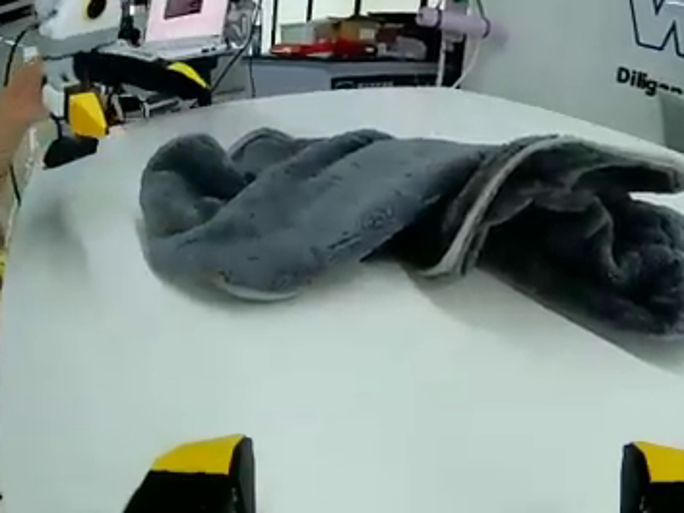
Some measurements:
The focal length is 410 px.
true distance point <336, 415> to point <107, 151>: 566 mm
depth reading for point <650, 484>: 62 mm
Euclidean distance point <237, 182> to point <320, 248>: 133 mm
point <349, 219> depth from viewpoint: 236 mm
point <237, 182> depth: 323 mm
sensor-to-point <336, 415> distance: 162 mm
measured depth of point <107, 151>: 536 mm
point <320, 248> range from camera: 229 mm
